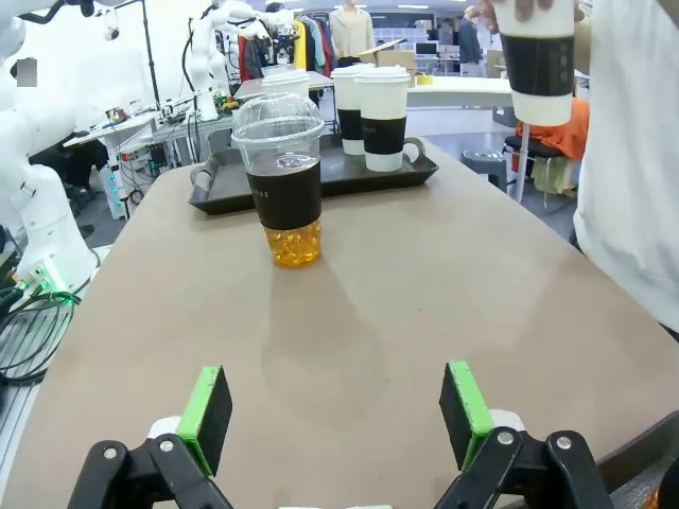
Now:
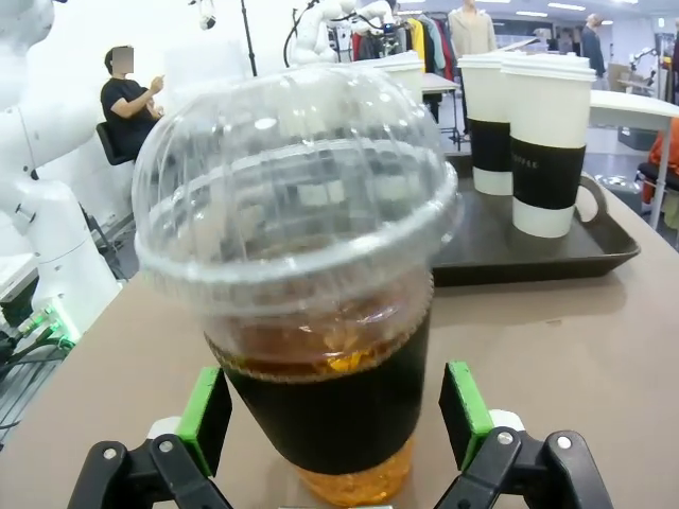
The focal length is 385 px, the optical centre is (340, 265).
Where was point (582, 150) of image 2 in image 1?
[403, 119]
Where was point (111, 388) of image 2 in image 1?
[148, 265]
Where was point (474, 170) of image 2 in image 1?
[343, 140]
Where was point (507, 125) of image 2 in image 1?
[359, 111]
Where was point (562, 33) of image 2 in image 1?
[443, 23]
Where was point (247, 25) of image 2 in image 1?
[148, 36]
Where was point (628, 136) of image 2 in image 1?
[502, 115]
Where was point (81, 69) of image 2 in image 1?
out of view
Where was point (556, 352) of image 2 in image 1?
[387, 214]
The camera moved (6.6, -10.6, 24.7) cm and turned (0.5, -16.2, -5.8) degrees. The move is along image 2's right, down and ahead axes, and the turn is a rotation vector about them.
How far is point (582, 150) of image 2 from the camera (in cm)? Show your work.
In image 1: (403, 119)
Lens distortion: too large to triangulate
Depth by eye: about 28.5 cm
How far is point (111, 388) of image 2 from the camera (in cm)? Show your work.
In image 1: (148, 265)
Lens distortion: too large to triangulate
Depth by eye: about 24.4 cm
